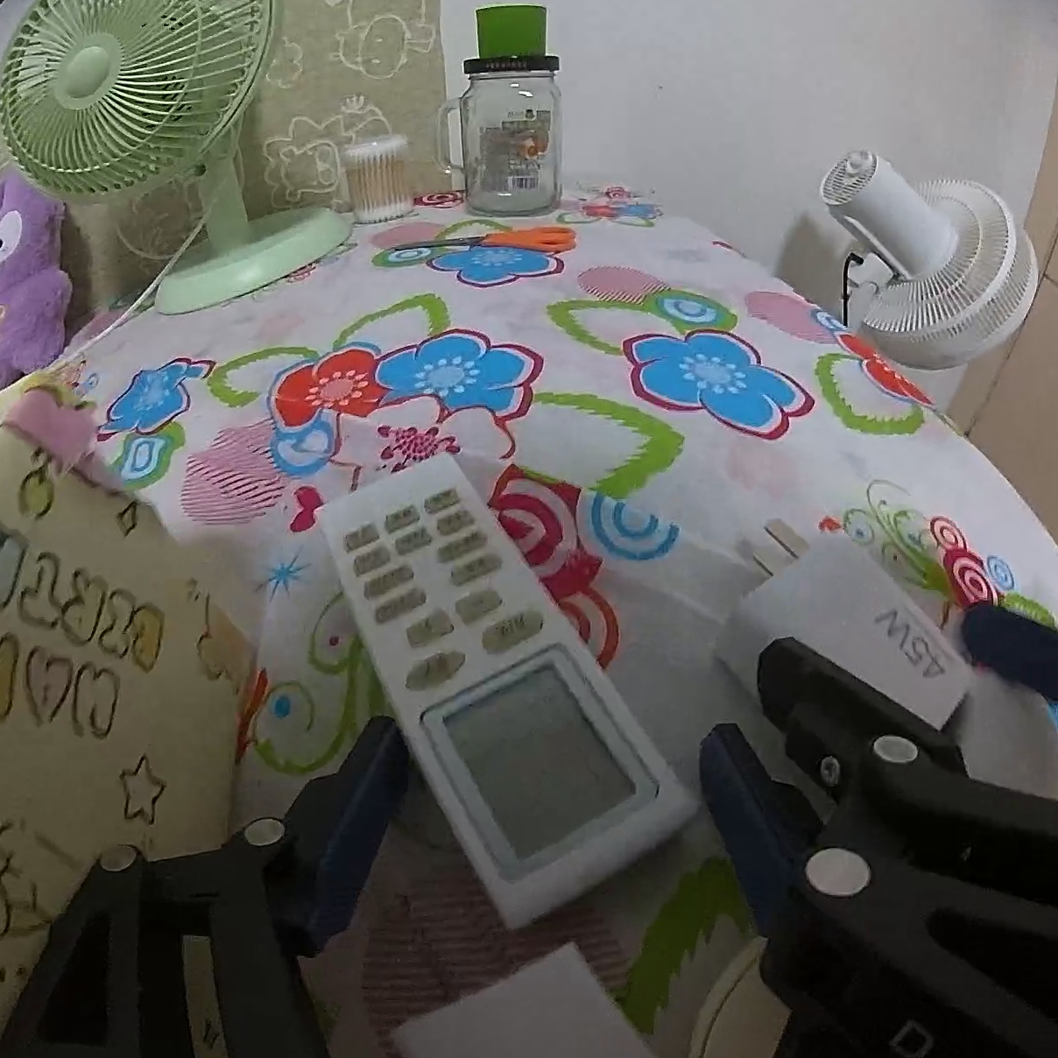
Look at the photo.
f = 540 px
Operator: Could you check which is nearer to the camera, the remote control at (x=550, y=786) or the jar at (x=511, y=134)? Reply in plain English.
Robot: In the comparison between the remote control at (x=550, y=786) and the jar at (x=511, y=134), the closer to the camera is the remote control.
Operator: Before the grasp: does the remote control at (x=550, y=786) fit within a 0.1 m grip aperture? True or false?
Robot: true
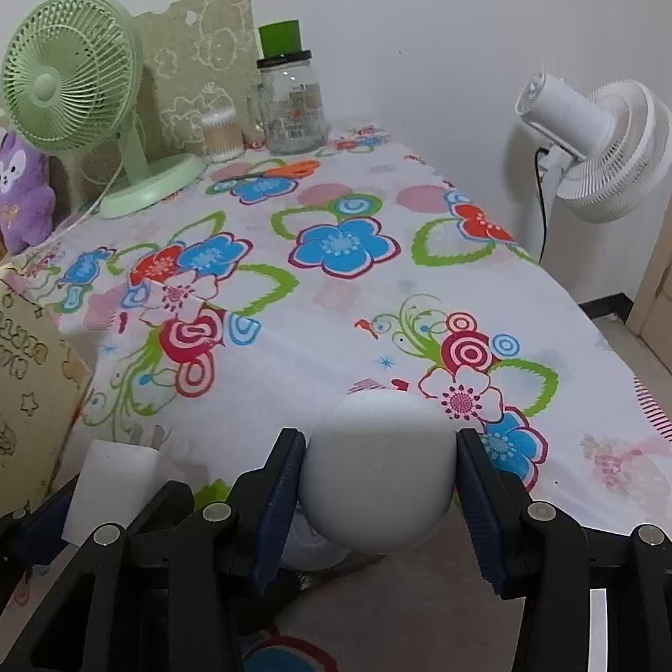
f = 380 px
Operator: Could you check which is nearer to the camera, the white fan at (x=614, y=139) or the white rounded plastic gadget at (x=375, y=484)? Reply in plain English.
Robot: In the comparison between the white fan at (x=614, y=139) and the white rounded plastic gadget at (x=375, y=484), the closer to the camera is the white rounded plastic gadget.
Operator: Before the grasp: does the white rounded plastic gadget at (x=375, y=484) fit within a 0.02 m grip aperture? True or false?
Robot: false
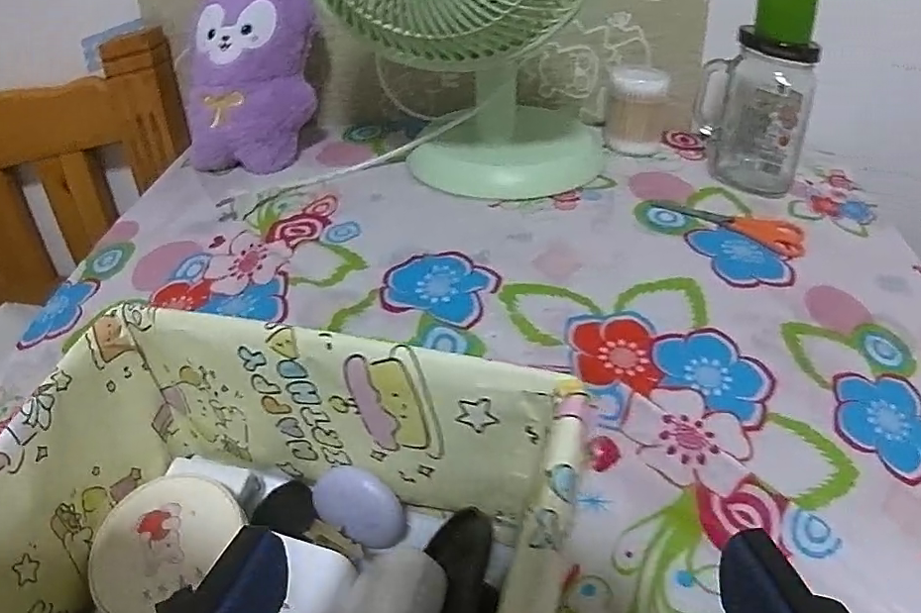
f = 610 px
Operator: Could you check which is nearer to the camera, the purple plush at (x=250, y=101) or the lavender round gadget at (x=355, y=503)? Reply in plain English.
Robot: In the comparison between the purple plush at (x=250, y=101) and the lavender round gadget at (x=355, y=503), the closer to the camera is the lavender round gadget.
